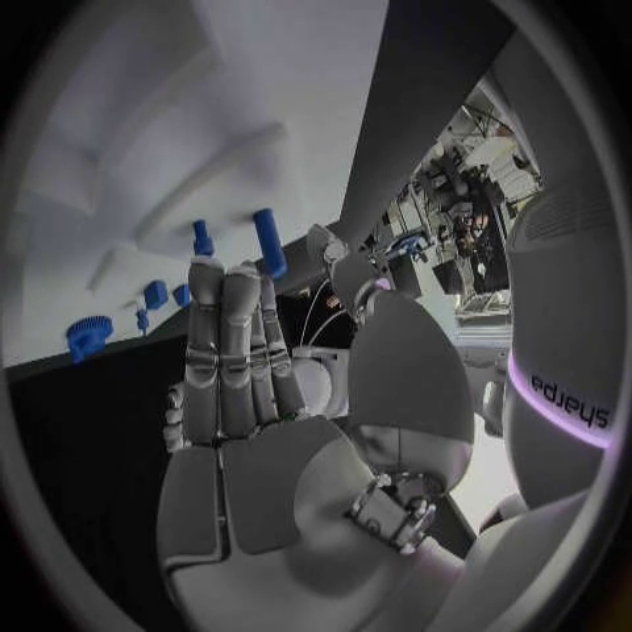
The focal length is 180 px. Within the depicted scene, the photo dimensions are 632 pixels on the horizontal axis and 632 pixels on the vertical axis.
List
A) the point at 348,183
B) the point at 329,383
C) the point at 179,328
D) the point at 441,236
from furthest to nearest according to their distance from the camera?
the point at 441,236, the point at 179,328, the point at 329,383, the point at 348,183

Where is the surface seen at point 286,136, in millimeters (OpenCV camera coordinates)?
(-14, -80, 79)

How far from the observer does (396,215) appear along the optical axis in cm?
116.2

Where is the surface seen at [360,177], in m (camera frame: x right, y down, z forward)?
(0.048, -0.110, 0.152)

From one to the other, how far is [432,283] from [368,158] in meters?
3.066

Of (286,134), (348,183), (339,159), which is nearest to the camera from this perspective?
(286,134)

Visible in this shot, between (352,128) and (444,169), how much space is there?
7.337 ft

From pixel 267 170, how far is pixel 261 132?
2.7 centimetres

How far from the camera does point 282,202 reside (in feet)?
0.446

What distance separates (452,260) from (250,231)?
282.4 cm

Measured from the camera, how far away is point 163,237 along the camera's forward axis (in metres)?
0.092

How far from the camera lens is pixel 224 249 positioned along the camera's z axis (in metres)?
0.156

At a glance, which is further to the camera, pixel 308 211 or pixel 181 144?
pixel 308 211

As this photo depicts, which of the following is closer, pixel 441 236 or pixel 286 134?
pixel 286 134

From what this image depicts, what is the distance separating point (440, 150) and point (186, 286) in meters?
2.206

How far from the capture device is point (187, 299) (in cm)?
16.9

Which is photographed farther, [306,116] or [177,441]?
[177,441]

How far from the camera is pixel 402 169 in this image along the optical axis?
157mm

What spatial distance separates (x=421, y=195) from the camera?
2120mm

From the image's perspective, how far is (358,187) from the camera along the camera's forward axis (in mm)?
170

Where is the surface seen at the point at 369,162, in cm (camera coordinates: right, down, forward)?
(5.2, -11.1, 13.3)

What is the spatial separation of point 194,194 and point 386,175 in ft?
0.604

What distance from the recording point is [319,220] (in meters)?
0.204
